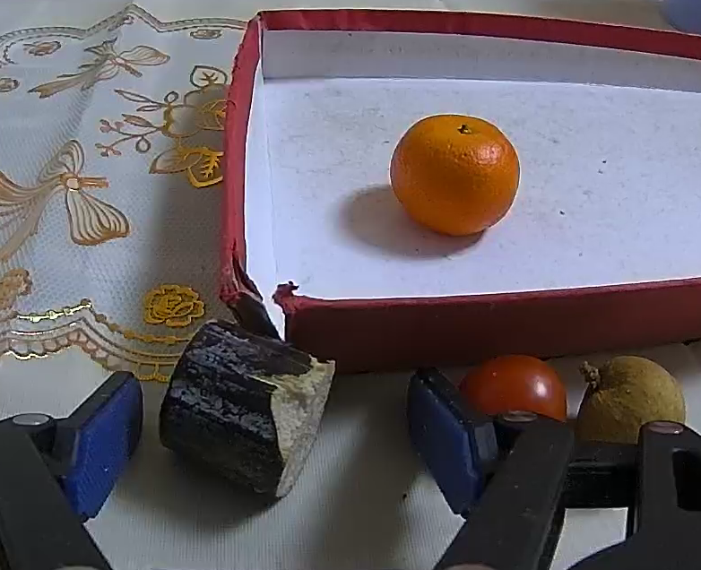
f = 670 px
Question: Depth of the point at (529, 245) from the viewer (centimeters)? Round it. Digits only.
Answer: 23

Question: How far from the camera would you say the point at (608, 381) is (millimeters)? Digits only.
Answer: 155

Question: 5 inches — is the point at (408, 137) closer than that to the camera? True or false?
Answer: false

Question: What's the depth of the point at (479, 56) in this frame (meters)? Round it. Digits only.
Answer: 0.32

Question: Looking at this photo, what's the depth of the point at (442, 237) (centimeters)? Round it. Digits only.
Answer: 23

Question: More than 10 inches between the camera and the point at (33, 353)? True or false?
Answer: false

